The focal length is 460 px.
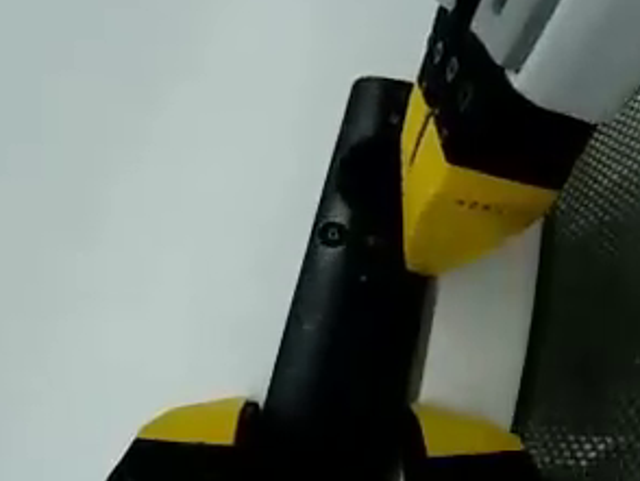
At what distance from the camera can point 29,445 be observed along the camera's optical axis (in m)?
0.129

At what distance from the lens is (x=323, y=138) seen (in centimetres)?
17.4

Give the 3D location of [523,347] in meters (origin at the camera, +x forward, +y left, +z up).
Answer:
(0.139, -0.066, -0.037)

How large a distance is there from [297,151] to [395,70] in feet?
0.190

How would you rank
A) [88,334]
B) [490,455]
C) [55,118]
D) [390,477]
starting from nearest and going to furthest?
[490,455], [390,477], [88,334], [55,118]

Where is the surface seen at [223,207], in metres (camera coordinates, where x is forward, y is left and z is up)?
(0.164, 0.035, 0.011)

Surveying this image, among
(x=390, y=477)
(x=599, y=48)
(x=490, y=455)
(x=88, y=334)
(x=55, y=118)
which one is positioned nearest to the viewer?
(x=599, y=48)

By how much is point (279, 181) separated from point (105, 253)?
0.232 feet

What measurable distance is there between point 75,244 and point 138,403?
6.5cm

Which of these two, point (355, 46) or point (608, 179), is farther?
point (355, 46)

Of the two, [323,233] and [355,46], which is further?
[355,46]

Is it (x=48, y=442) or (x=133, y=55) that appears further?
(x=133, y=55)

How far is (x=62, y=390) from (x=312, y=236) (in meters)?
0.104

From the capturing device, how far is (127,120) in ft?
0.595

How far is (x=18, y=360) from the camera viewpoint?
14.1 cm

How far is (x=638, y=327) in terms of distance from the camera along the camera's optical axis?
12.3 centimetres

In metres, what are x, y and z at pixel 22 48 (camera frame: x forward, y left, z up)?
(0.207, 0.172, 0.102)

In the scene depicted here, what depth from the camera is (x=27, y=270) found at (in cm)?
15.5

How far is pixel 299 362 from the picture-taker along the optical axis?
13.3 cm

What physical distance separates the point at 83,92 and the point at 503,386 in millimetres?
212

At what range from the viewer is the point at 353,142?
0.159m

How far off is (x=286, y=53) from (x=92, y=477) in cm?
18.7

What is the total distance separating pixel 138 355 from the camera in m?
0.143
